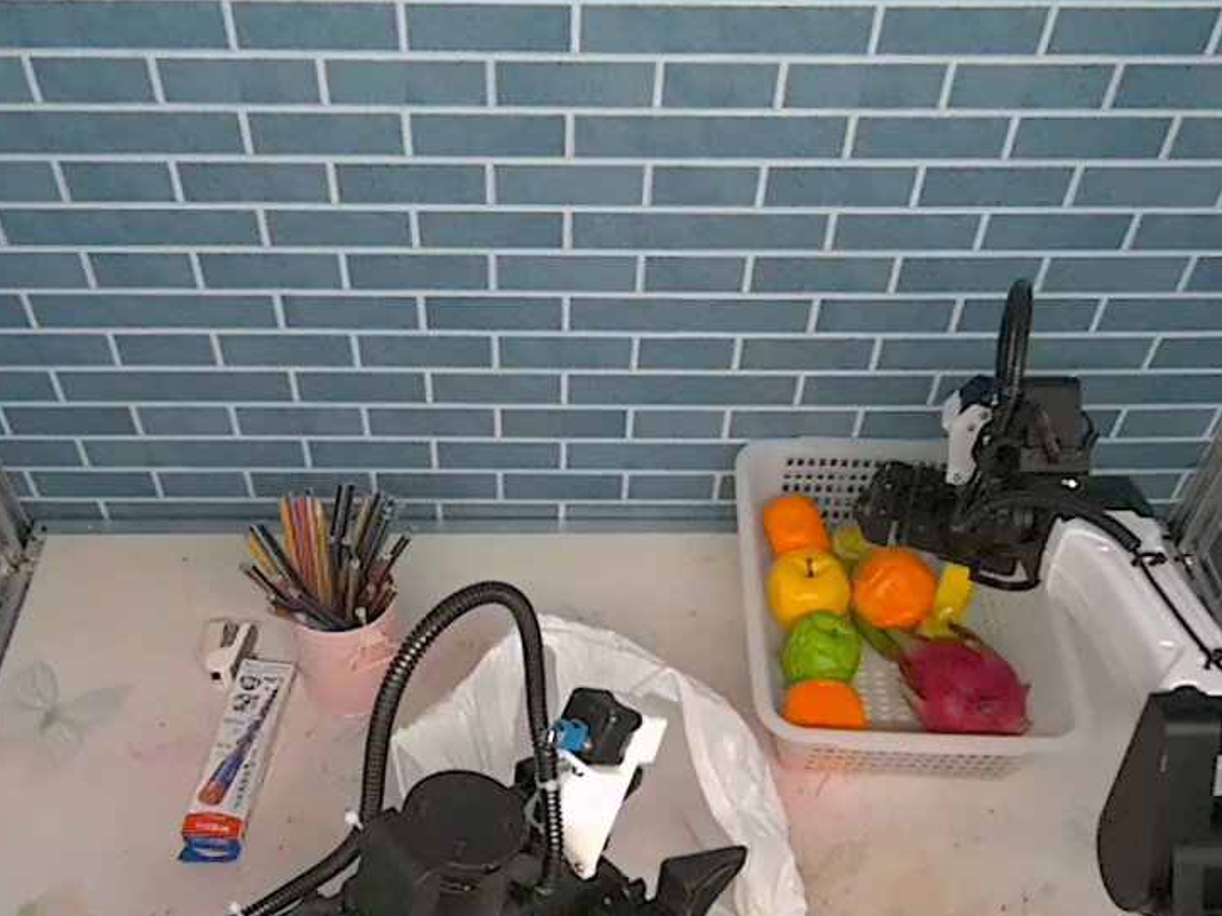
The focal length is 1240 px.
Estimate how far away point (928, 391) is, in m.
1.147
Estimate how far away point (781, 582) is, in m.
1.112
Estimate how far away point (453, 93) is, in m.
0.931
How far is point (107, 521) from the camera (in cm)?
127.4
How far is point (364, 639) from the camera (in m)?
1.007
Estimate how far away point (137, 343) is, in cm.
110.5
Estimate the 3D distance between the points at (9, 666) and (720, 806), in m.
0.671
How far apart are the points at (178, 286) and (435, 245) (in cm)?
22.6
